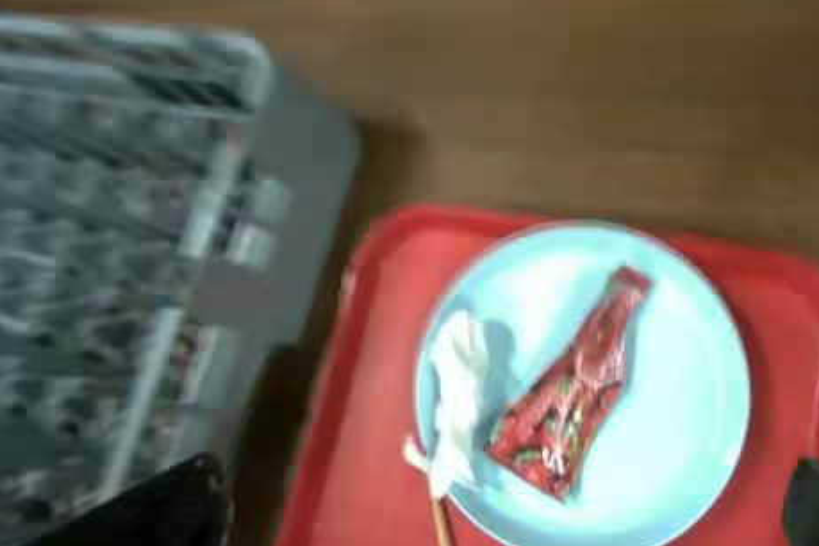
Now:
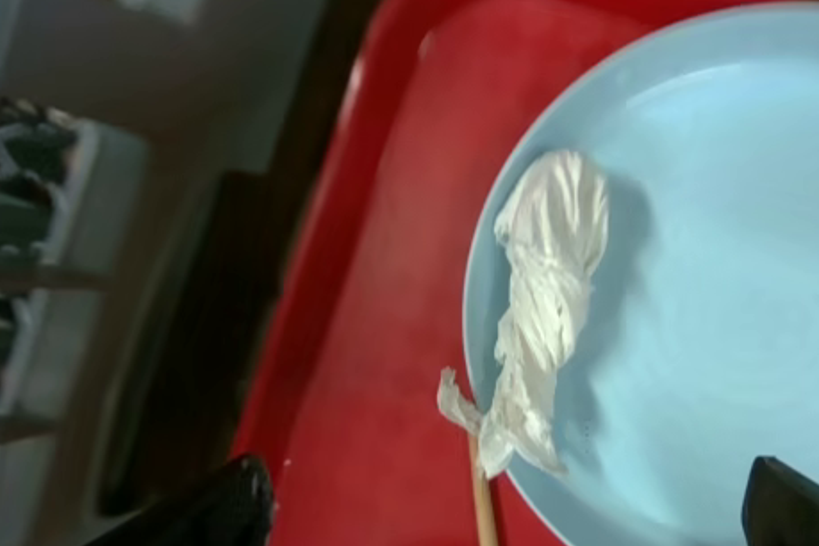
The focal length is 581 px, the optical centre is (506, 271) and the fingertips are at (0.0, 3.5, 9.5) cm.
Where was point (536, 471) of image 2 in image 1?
[465, 490]
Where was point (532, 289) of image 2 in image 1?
[451, 389]
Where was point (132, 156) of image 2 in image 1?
[233, 341]
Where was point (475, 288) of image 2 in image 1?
[421, 391]
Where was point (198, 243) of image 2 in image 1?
[259, 390]
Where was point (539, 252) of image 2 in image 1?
[452, 368]
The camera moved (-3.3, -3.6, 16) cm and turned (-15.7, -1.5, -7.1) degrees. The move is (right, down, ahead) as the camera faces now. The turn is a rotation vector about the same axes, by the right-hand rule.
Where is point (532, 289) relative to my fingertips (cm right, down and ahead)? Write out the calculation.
In image 1: (451, 389)
Lens distortion: small
Without the rotation = (451, 389) rotated by (15.7, 1.5, 7.1) degrees = (463, 222)
Shift in x = 463 - 532 = -69 px
Pixels from centre = 463 - 506 = -43 px
Depth = (focal length * move right - pixels from centre * move ahead) / shift = (581 * (-3.3) - (-43) * 16) / (-69) = (-1917.3 - (-688)) / (-69) = -1229.3 / (-69) = 17.8 cm
Right of the camera = (x - centre x) * depth / focal length = (532 - 506) * 17.8 / 581 = 0.8 cm
Down from the camera = (y - centre y) * depth / focal length = (289 - 271) * 17.8 / 581 = 0.6 cm
Offset = (right, down, depth) - fingertips = (0.8, 0.6, 17.8) - (0.0, 3.5, 9.5) = (0.8, -2.9, 8.3) cm
Would the fingertips close on that exact spot? no
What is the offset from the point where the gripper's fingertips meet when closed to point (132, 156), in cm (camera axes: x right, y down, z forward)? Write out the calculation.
In image 1: (233, 341)
Lens distortion: small
Without the rotation = (233, 341) rotated by (15.7, 1.5, 7.1) degrees = (251, 148)
Shift in x = 251 - 132 = 119 px
Pixels from centre = 251 - 506 = -255 px
Depth = (focal length * move right - pixels from centre * move ahead) / shift = (581 * (-3.3) - (-255) * 16) / 119 = (-1917.3 - (-4080)) / 119 = 2162.7 / 119 = 18.2 cm
Right of the camera = (x - centre x) * depth / focal length = (132 - 506) * 18.2 / 581 = -11.7 cm
Down from the camera = (y - centre y) * depth / focal length = (156 - 271) * 18.2 / 581 = -3.6 cm
Offset = (right, down, depth) - fingertips = (-11.7, -3.6, 18.2) - (0.0, 3.5, 9.5) = (-11.7, -7.1, 8.7) cm
Would the fingertips close on that exact spot? no
